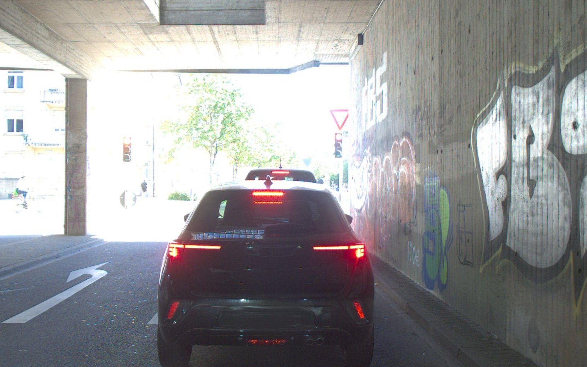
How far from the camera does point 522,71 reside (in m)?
5.07

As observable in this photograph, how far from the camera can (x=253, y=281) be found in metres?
4.25

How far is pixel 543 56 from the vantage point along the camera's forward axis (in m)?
4.72

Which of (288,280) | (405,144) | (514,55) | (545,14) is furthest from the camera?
(405,144)

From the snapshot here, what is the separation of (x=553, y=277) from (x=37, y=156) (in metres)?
48.5

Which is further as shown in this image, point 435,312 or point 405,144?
point 405,144

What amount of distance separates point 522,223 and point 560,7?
5.77 feet

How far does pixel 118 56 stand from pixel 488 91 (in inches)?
465

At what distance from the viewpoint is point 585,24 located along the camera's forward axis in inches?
160

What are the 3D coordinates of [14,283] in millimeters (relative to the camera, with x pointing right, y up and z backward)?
(-4173, -1426, -8558)

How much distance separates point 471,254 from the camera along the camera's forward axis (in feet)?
20.9

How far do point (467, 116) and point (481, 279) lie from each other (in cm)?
175

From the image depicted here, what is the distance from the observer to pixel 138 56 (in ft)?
50.8

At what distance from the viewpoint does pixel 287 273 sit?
429 cm

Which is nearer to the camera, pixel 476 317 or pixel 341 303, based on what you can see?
pixel 341 303

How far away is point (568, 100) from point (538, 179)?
73 cm

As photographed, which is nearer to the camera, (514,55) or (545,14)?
(545,14)

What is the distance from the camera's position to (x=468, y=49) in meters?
6.48

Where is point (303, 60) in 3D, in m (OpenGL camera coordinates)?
(0.29, 3.36, -16.44)

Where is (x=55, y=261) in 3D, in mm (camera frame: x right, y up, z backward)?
(-4588, -1429, -11074)

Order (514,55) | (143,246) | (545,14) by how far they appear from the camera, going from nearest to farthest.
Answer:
1. (545,14)
2. (514,55)
3. (143,246)

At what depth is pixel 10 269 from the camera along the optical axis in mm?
9415

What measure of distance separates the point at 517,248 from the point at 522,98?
1277 mm
